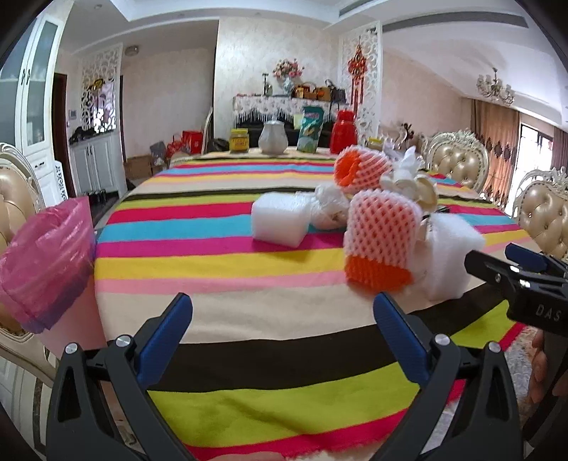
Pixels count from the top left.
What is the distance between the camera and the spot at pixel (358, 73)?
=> 2.2 metres
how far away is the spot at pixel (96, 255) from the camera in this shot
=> 0.2 metres
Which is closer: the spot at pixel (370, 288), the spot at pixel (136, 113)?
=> the spot at pixel (370, 288)
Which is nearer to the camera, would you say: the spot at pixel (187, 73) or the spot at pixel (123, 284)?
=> the spot at pixel (123, 284)
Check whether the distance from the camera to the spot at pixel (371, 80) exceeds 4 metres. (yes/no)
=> no
